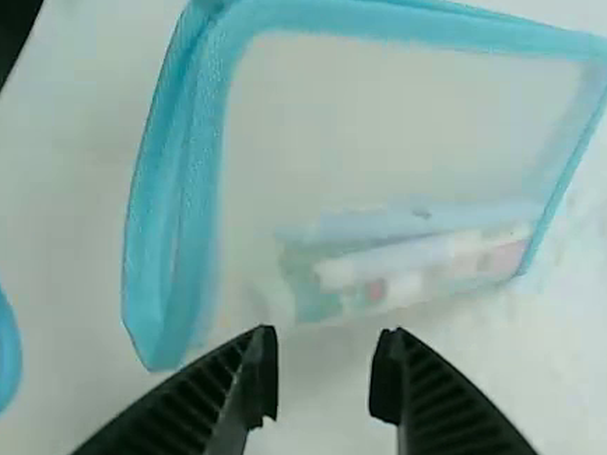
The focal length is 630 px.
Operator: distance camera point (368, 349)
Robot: Approximately 36 cm.
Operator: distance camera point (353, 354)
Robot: Approximately 36 cm.
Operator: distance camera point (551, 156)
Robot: Approximately 35 cm.
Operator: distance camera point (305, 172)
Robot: Approximately 41 cm.
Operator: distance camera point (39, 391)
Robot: Approximately 46 cm.
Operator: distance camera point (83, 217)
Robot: Approximately 48 cm.
